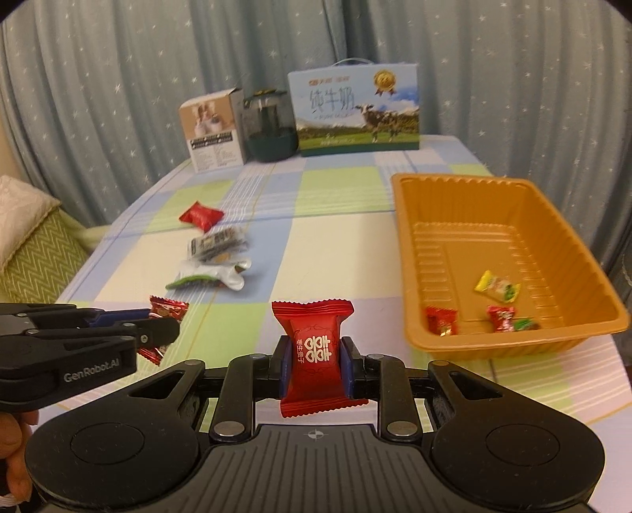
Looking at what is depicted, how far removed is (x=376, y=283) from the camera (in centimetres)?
31.8

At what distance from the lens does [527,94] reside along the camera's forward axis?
0.62 meters

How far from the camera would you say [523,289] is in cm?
27.4

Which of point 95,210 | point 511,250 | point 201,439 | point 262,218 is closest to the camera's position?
point 201,439

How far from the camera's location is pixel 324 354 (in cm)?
13.2

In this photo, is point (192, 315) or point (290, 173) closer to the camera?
point (192, 315)

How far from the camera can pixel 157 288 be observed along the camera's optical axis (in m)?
0.36

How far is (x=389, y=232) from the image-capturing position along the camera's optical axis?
386 millimetres

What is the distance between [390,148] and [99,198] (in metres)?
1.17

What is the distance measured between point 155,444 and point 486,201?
0.43 metres

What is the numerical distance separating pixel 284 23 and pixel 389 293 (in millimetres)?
801

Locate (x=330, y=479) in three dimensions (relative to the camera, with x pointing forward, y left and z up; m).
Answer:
(0.043, -0.003, -0.036)

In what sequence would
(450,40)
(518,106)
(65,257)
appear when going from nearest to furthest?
(450,40) < (518,106) < (65,257)

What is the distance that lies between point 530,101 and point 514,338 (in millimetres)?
940

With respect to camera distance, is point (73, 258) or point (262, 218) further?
point (73, 258)

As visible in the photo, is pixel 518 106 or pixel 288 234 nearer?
pixel 288 234

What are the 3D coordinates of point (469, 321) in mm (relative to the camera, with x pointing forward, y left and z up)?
(259, -151, -47)

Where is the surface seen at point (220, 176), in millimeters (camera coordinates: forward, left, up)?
(635, 220, 225)

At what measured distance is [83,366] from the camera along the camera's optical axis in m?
0.09

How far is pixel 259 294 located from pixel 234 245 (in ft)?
0.32

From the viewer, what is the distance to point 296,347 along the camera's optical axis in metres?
0.14

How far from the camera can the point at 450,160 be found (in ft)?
1.80

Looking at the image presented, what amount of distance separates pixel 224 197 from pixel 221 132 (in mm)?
205
